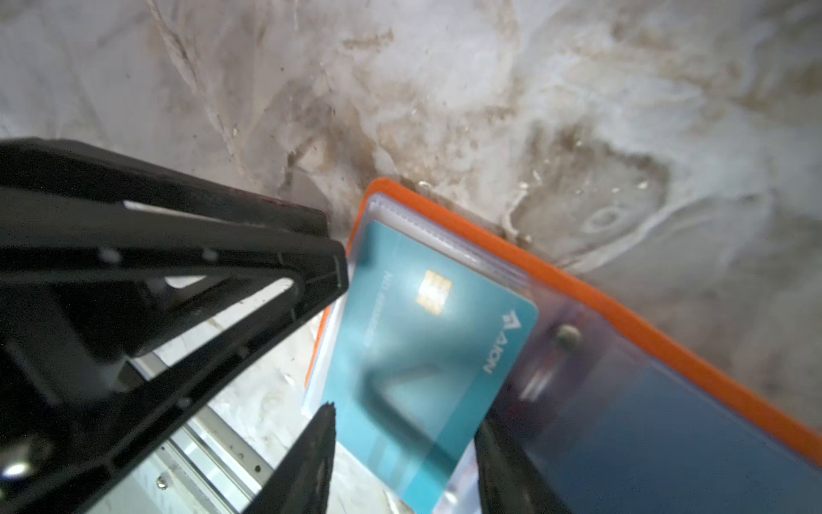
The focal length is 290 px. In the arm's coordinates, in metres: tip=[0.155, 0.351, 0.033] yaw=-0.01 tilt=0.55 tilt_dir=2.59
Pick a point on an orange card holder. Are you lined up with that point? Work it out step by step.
Orange card holder: at (588, 297)
Where the gripper would land: (403, 417)
Offset right in the picture: about 0.049 m
Offset up in the picture: about 0.042 m
Picture right, in the arm's axes = (cos(yaw), sin(yaw)) = (cos(-0.01), sin(-0.01)) = (1.000, -0.010)
Picture up, in the arm's axes = (-sin(yaw), cos(yaw)) = (0.010, 1.000)
Move = offset right * picture right + offset up * picture up = 0.049 * (1.000, -0.010) + 0.042 * (0.010, 1.000) = (0.049, 0.042) m
Goal = tip + move = (0.155, 0.351) + (0.049, 0.042) = (0.204, 0.393) m
Distance to move = sqrt(0.049^2 + 0.042^2) = 0.065 m
Lined up (within 0.02 m)? 0.065 >= 0.02, so no
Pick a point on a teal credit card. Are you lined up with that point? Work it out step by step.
Teal credit card: at (423, 356)
Where the gripper would land: (403, 417)
Offset right in the picture: about 0.007 m
Offset up in the picture: about 0.022 m
Picture right, in the arm's axes = (cos(yaw), sin(yaw)) = (cos(-0.01), sin(-0.01)) = (1.000, -0.010)
Picture up, in the arm's axes = (-sin(yaw), cos(yaw)) = (0.010, 1.000)
Move = offset right * picture right + offset up * picture up = 0.007 * (1.000, -0.010) + 0.022 * (0.010, 1.000) = (0.007, 0.022) m
Goal = tip + move = (0.155, 0.351) + (0.007, 0.022) = (0.162, 0.373) m
Distance to move = sqrt(0.007^2 + 0.022^2) = 0.023 m
Lined up (within 0.02 m)? 0.023 >= 0.02, so no
